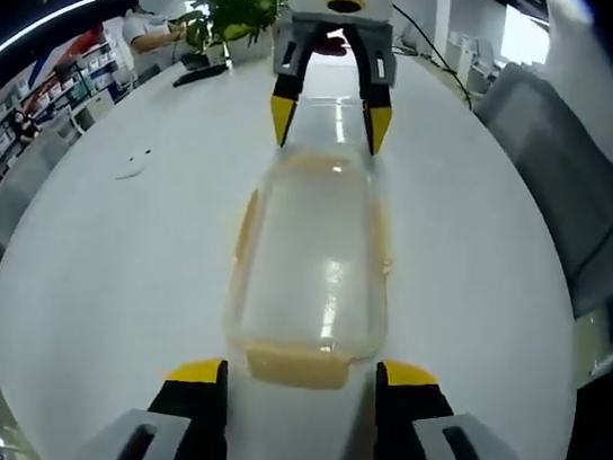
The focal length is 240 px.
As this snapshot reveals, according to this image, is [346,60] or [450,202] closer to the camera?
[450,202]

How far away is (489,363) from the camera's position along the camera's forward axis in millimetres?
117

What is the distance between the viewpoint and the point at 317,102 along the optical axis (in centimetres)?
34.9

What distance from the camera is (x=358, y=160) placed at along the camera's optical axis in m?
0.248

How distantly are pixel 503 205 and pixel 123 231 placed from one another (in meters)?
0.436

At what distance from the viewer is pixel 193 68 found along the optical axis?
0.633 m

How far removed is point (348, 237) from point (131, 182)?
0.300 meters

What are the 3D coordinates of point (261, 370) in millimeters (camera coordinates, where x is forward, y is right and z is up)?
(132, -29, -89)

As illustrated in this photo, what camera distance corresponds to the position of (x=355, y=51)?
171 millimetres

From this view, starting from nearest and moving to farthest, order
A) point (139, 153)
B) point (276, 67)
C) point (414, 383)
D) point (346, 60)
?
point (414, 383) → point (276, 67) → point (139, 153) → point (346, 60)

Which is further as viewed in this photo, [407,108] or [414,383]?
[407,108]

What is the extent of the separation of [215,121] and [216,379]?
365mm

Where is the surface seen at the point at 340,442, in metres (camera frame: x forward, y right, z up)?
(0.101, 0.022, -0.128)

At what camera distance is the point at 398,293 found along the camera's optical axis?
0.159 metres

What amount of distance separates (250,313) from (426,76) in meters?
0.694

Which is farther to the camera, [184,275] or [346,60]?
[346,60]

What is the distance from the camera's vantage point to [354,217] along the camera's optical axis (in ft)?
0.659

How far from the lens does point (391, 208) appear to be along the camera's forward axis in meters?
0.206

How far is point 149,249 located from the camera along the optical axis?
194 mm

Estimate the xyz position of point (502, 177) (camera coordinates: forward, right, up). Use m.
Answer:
(0.237, 0.264, 0.079)

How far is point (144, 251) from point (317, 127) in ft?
0.818

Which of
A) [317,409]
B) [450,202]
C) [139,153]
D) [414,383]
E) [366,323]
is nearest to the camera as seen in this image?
[414,383]

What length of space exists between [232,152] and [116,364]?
258 millimetres
